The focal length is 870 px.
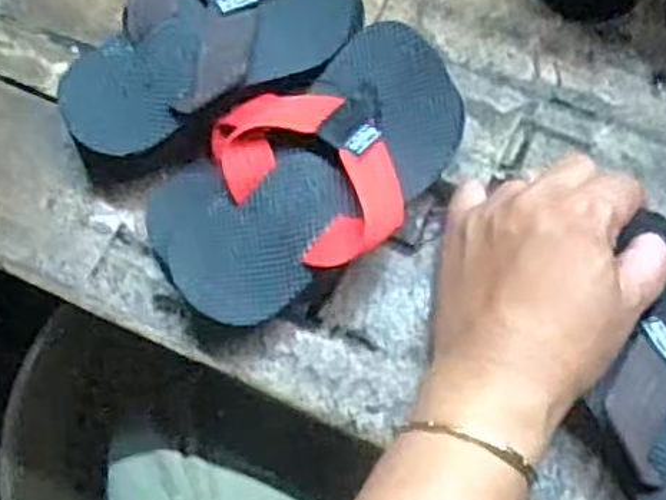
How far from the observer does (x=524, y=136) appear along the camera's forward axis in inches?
18.84

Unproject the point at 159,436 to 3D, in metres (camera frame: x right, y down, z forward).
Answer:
(-0.102, 0.109, 0.507)

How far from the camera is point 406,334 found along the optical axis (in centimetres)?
43.3

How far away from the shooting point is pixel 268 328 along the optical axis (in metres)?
0.433

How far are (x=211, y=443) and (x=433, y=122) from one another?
221 millimetres

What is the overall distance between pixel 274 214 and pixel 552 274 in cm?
13.2

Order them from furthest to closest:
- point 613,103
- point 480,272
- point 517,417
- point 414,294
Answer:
point 613,103 > point 414,294 > point 480,272 > point 517,417

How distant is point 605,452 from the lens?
1.350 ft

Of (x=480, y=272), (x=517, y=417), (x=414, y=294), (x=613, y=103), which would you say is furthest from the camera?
(x=613, y=103)

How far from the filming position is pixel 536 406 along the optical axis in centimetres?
36.0

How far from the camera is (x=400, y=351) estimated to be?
1.410 feet

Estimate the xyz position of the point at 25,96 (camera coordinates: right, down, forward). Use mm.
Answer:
(-171, -85, 475)

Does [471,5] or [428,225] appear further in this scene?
[471,5]

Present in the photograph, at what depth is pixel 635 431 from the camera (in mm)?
385

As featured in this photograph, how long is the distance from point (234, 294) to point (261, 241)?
29 millimetres

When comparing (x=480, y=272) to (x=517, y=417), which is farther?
(x=480, y=272)

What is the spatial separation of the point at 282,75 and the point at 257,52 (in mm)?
17

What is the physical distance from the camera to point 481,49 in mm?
499

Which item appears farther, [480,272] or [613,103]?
[613,103]

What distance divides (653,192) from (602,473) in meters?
0.153

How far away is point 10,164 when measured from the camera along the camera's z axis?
46.3 cm

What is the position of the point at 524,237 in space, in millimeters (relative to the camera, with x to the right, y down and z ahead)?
(84, -6, 385)

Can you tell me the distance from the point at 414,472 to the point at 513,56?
0.266 meters
